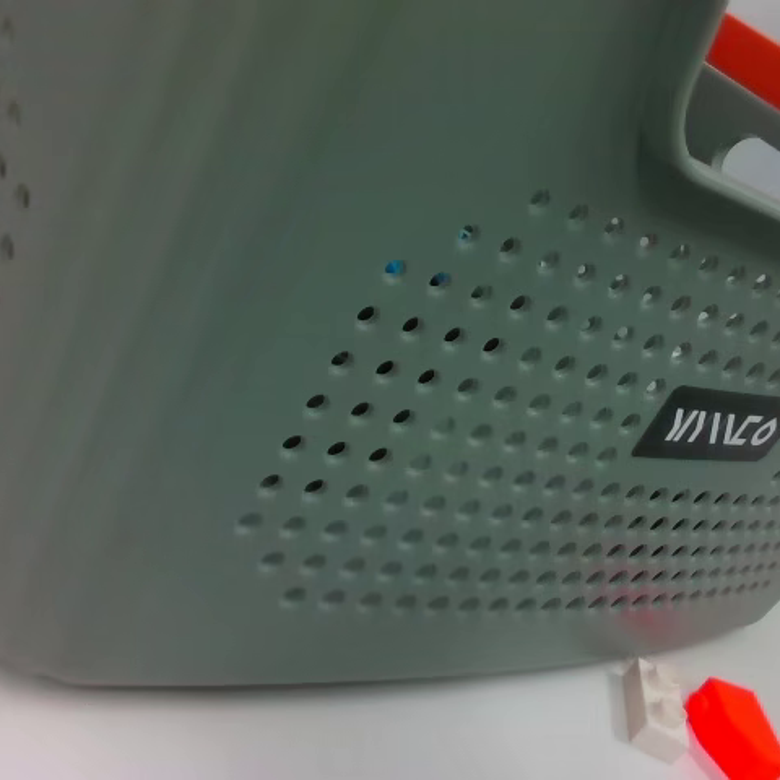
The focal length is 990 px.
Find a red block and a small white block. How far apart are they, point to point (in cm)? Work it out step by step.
Red block: at (735, 730), depth: about 31.6 cm
Small white block: at (654, 712), depth: about 30.7 cm
Offset across the image: about 2.9 cm
Depth offset = 31.6 - 30.7 = 0.9 cm
Distance = sqrt(offset across the image^2 + depth offset^2) = sqrt(2.9^2 + 0.9^2) = 3.0 cm
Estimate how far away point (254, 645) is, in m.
0.222
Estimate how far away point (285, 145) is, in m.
0.148
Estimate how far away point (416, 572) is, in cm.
22.9
